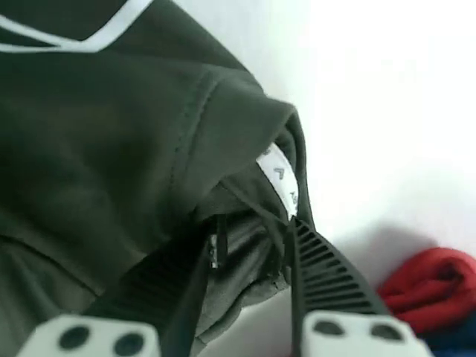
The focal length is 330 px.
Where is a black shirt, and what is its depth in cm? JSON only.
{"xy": [111, 134], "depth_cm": 12.7}
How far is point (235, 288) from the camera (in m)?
0.146
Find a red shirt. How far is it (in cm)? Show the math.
Position in the image: (428, 289)
Opposite edges: (413, 256), (458, 321)
Apparent span = √((458 - 413)² + (321 - 256)²) = 79 px
Physical span ≈ 3.2 cm
Distance = focal length × physical span / apparent span = 330 × 3.2 / 79 = 13.4 cm
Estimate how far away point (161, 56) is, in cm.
11.8
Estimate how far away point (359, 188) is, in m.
0.140
